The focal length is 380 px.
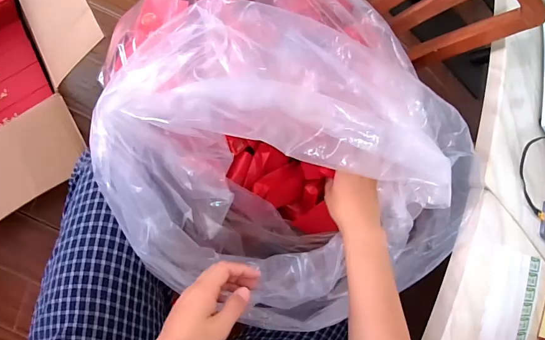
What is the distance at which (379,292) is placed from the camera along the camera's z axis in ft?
1.250

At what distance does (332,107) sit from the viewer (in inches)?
14.98

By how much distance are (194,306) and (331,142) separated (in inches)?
8.00

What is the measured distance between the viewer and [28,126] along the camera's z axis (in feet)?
1.979

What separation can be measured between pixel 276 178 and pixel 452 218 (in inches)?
10.33

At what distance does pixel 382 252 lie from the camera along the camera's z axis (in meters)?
0.409

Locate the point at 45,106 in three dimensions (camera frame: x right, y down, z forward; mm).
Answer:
(-424, -140, 633)

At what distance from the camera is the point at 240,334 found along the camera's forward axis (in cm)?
55.3

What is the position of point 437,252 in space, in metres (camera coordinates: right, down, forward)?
(0.228, 0.105, 0.484)

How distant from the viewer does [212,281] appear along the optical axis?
0.353 metres

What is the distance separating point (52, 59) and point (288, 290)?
59.9 cm

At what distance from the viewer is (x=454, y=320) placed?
427 mm

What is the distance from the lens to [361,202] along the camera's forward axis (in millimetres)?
444

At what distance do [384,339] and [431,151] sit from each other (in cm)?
21.9

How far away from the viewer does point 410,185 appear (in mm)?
462

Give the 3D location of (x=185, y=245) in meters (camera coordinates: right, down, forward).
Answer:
(-0.106, 0.091, 0.453)
